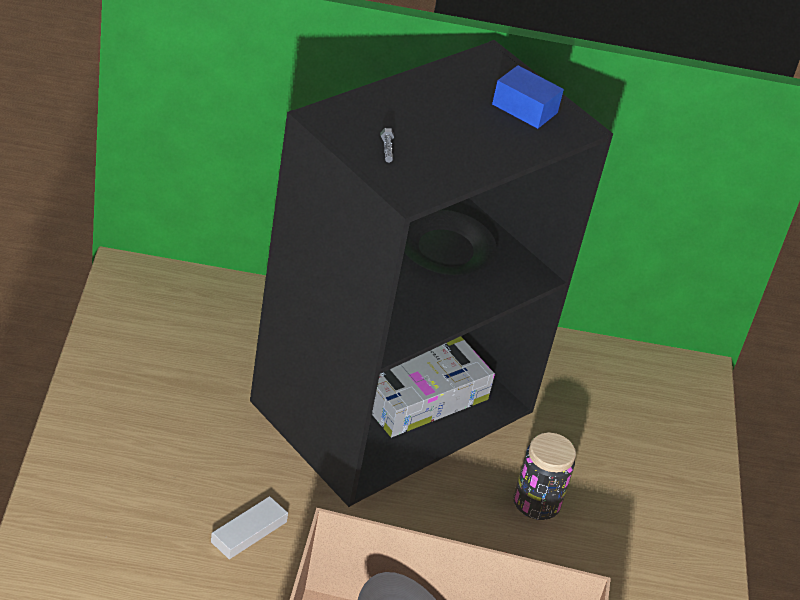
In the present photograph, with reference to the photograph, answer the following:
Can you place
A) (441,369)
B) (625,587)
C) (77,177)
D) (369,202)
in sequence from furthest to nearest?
1. (77,177)
2. (441,369)
3. (625,587)
4. (369,202)

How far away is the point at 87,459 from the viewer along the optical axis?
8.251 feet

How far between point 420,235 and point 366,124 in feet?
1.012

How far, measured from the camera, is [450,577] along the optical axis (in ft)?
7.629

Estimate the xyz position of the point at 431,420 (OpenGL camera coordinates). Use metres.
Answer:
(0.049, -0.186, -2.658)

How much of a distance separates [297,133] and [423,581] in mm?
629

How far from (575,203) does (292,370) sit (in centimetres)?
47.6

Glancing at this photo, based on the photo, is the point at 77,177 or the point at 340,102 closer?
the point at 340,102

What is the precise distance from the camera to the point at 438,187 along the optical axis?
2.212 m

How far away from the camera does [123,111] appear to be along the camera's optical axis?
267.2 cm

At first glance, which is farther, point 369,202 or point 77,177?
point 77,177

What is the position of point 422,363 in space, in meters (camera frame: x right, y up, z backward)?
(0.035, -0.098, -2.668)

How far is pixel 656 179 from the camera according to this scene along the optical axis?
8.730ft

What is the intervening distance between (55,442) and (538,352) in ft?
2.424

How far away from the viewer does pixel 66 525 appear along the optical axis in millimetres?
2420

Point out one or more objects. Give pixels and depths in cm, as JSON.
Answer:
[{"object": "bolt", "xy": [387, 140], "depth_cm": 224.8}, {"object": "jar", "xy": [544, 476], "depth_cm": 248.9}]

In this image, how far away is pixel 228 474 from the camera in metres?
2.534

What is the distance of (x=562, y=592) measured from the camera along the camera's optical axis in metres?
2.304
